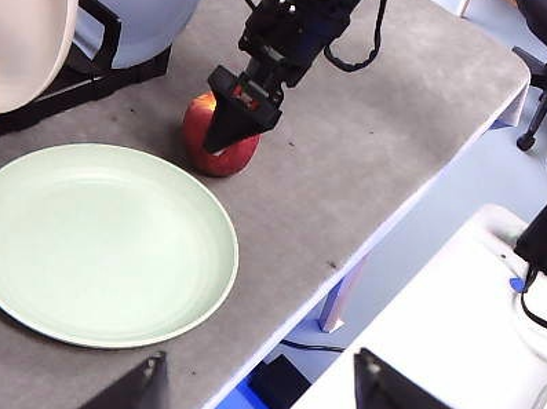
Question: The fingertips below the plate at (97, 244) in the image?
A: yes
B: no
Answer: A

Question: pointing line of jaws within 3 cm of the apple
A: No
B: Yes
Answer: A

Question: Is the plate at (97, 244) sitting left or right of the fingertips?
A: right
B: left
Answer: B

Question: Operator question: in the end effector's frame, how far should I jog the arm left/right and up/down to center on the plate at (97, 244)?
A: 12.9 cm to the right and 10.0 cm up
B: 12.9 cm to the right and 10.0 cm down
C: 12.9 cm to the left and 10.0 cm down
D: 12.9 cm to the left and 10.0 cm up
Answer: C

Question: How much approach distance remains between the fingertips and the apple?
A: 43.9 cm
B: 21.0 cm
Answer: A

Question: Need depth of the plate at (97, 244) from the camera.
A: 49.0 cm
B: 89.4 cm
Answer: A

